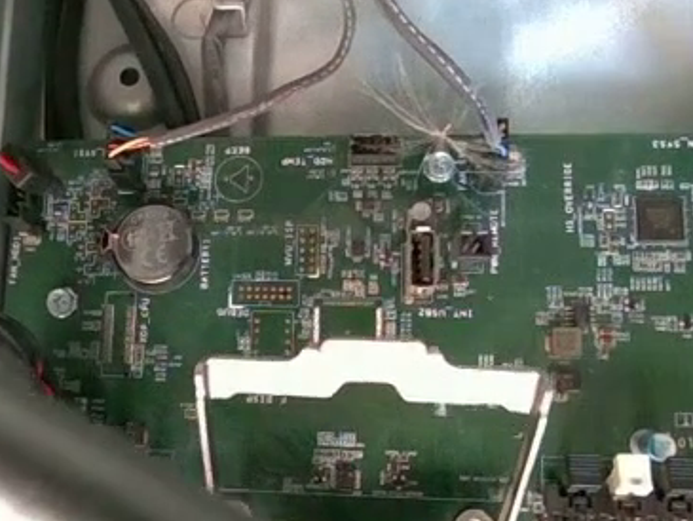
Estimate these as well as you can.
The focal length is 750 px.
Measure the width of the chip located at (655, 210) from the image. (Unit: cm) 1.2 centimetres
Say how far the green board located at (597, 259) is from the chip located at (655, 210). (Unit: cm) 1.9 centimetres
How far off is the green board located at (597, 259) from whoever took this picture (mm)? 179 millimetres
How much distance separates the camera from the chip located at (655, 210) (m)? 0.179 metres
